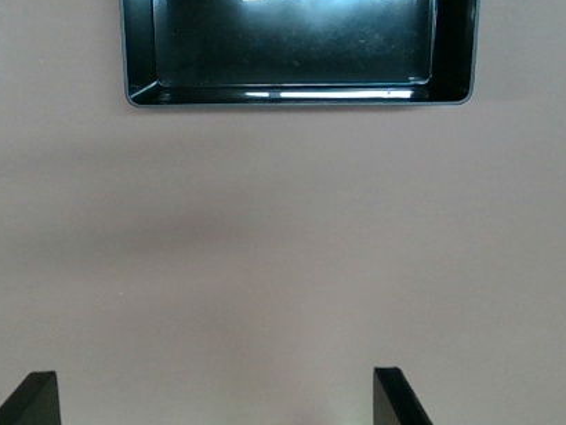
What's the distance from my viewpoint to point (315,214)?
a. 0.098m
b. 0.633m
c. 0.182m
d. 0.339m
b.
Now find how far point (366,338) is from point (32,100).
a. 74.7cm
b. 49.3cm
b.
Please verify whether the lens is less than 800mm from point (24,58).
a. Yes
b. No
a.
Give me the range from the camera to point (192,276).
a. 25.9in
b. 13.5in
a.
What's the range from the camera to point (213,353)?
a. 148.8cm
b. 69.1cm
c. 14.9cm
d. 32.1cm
b.
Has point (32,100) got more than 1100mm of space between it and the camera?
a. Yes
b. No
b.
